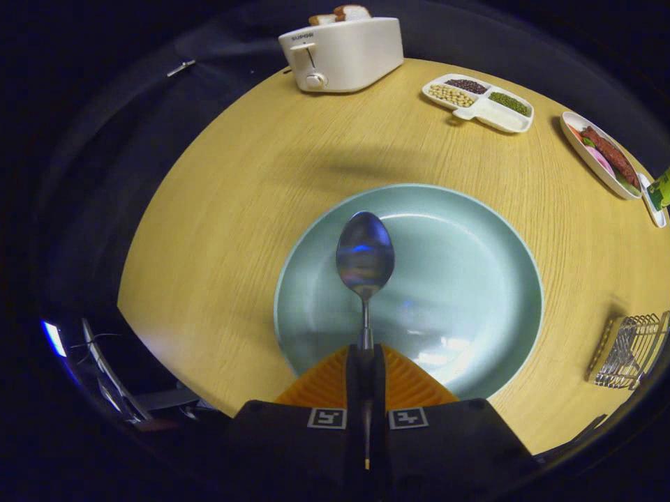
<question>farther from camera: the pale green plate located at column 475, row 230 or the round wooden table located at column 223, row 210?</question>
<answer>round wooden table</answer>
<question>farther from camera: pixel column 483, row 212 or pixel column 373, row 96?</question>
<answer>pixel column 373, row 96</answer>
<question>farther from camera: pixel column 196, row 213 or pixel column 460, row 254?</question>
<answer>pixel column 196, row 213</answer>
